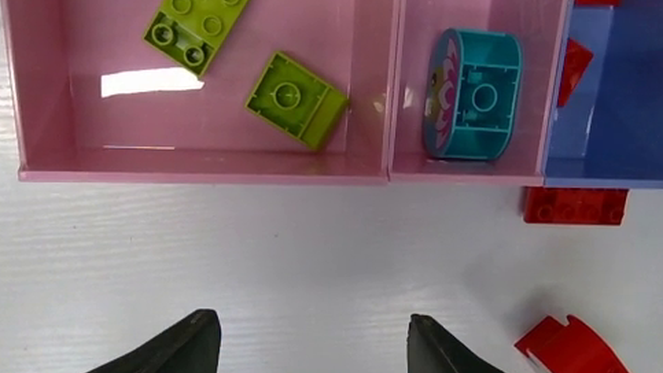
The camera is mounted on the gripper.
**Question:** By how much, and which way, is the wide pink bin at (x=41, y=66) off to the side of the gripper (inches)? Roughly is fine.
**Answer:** Left: 5 in

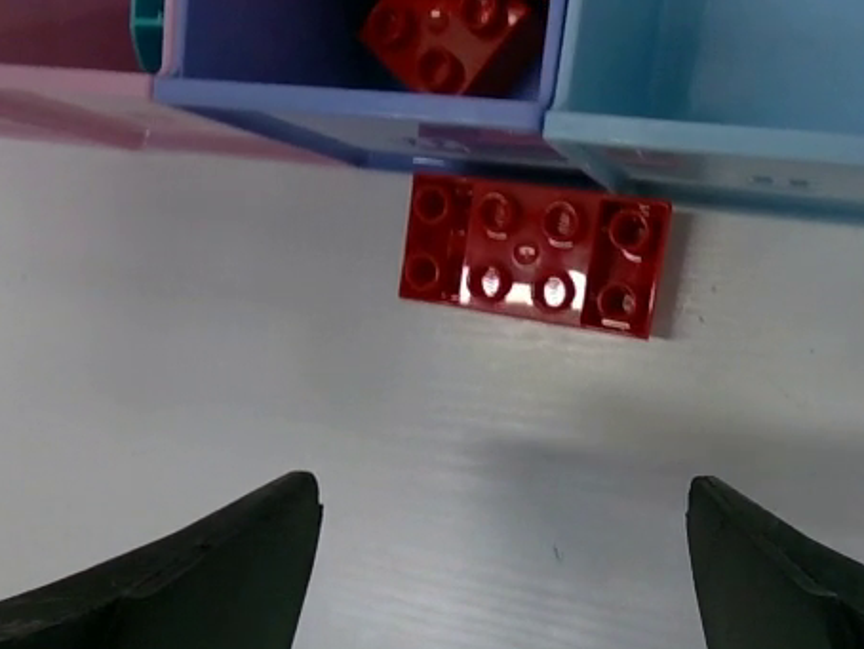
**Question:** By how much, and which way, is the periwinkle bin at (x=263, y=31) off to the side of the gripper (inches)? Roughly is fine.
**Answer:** Left: 2 in

